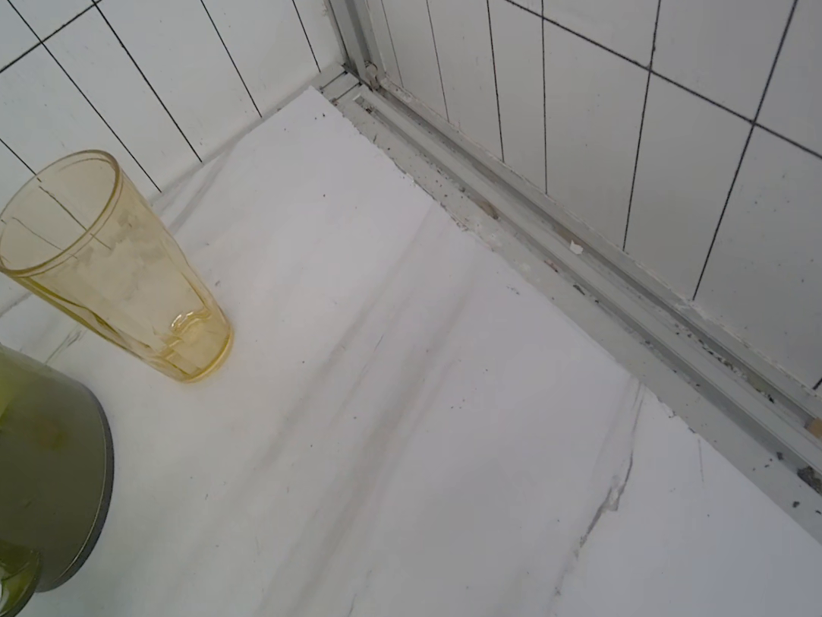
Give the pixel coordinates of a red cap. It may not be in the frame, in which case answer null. null
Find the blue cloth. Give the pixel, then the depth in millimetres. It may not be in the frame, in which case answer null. null
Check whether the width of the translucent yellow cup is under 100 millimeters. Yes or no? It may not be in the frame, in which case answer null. Yes
